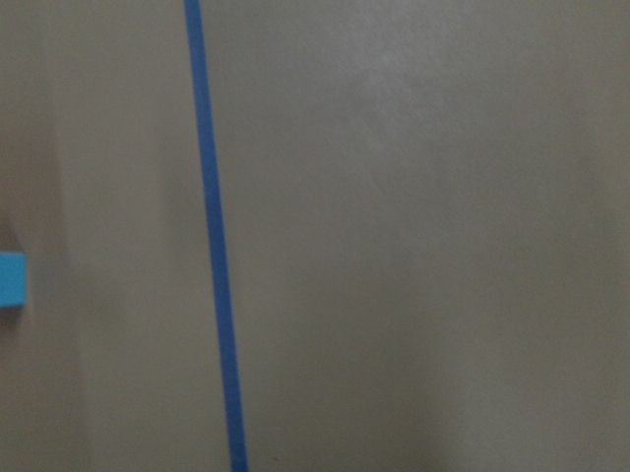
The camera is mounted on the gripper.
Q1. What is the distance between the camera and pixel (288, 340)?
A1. About 25.2 centimetres.

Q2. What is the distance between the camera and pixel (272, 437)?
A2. About 25.0 centimetres.

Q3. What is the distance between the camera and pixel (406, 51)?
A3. About 25.1 centimetres.

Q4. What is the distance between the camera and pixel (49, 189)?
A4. About 27.7 centimetres.

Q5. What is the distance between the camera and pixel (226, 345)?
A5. About 25.6 centimetres.

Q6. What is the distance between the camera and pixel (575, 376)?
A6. About 22.9 centimetres.

